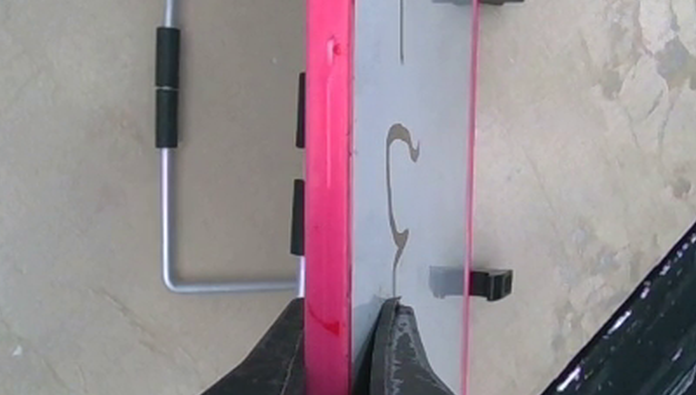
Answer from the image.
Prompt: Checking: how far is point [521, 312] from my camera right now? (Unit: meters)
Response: 0.411 meters

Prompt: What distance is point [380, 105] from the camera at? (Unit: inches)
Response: 4.8 inches

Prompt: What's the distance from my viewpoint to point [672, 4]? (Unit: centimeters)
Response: 42.1 centimeters

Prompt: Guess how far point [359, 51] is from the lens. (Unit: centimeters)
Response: 10.6 centimeters

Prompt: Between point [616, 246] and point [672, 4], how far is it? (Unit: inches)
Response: 5.7 inches

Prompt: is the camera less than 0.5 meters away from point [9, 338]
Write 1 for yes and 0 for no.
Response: 1

